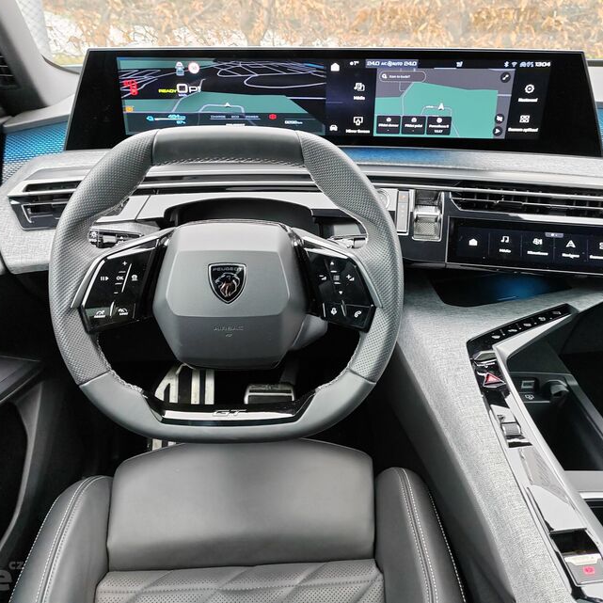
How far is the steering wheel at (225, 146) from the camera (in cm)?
64.0
